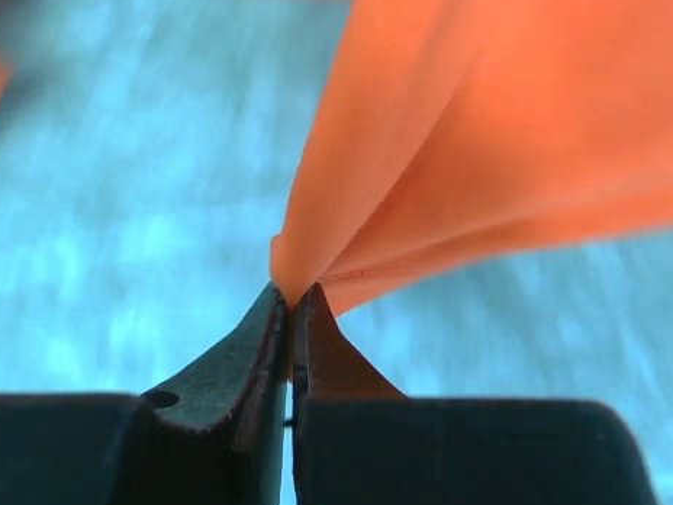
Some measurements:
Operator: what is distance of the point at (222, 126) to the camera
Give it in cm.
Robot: 18.4 centimetres.
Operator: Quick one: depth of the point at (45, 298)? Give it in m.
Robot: 0.214 metres.
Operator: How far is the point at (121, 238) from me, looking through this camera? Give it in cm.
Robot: 20.3 centimetres.
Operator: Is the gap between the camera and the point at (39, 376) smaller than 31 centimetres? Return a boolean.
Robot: True
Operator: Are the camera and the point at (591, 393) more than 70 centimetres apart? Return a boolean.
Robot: False
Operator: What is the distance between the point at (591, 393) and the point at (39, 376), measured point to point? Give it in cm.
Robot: 24.8 centimetres.
